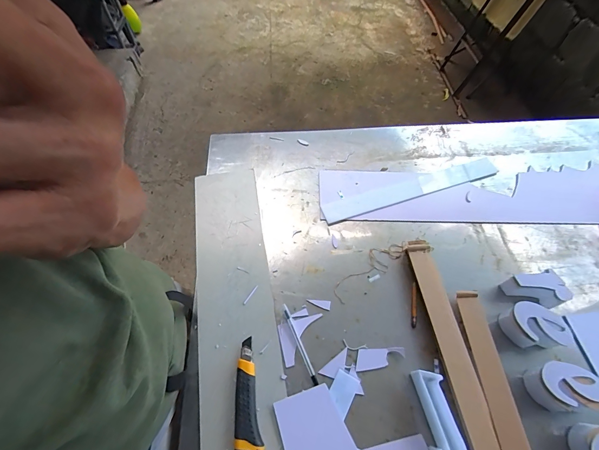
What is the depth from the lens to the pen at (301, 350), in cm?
53.0
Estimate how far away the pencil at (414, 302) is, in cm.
57.6
